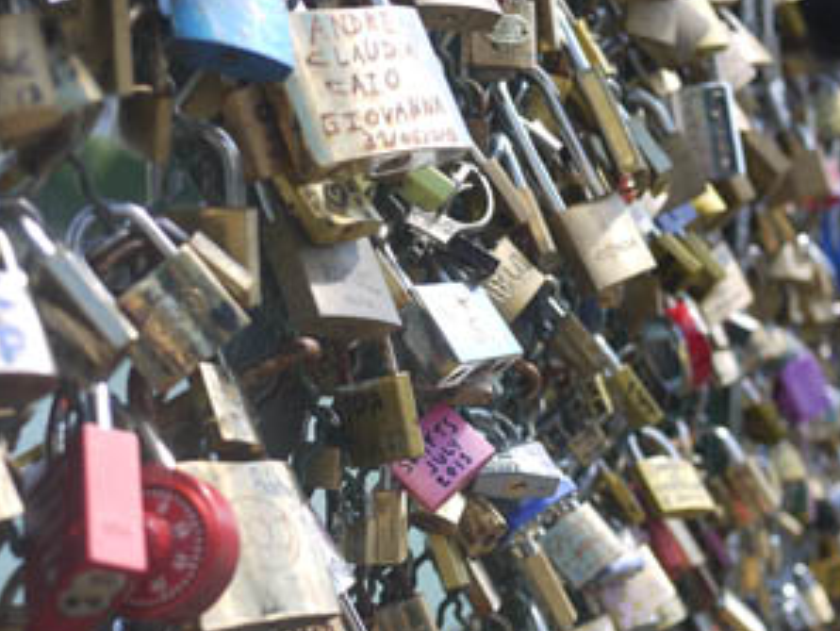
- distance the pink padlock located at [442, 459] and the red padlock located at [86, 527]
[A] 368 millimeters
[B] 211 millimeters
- B
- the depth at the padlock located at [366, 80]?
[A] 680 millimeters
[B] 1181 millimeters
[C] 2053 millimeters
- A
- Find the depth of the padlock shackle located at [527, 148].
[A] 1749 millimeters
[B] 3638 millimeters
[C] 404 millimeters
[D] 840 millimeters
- D
